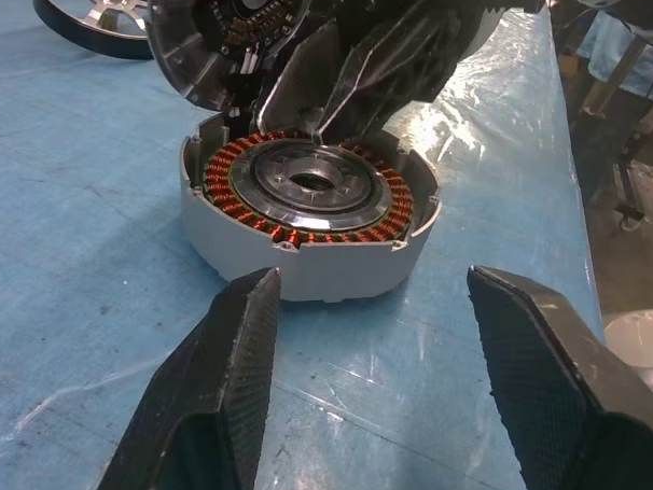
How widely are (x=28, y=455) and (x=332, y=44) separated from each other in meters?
0.145

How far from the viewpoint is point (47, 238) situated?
0.149 meters

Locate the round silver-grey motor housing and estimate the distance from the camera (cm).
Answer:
(306,214), 13.7 cm

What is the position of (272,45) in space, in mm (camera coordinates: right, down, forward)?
(-19, -70, 148)

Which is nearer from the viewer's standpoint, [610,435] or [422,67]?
[610,435]

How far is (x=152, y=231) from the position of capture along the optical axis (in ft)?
0.527

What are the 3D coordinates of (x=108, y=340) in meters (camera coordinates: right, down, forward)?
(-0.064, 0.028, 0.124)

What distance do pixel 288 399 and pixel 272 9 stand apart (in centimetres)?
12.5

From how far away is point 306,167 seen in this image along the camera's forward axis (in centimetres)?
15.7

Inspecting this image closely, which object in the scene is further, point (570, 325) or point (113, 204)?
point (113, 204)

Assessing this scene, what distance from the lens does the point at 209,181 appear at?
0.137 m

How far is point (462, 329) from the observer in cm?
15.3

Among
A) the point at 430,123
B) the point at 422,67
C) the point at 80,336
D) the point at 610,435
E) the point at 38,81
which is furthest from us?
the point at 430,123

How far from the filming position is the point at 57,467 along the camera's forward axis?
0.099m

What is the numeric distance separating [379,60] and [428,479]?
119 mm

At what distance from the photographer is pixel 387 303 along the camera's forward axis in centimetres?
15.5

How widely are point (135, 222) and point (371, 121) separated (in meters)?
0.096

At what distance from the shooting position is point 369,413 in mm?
122
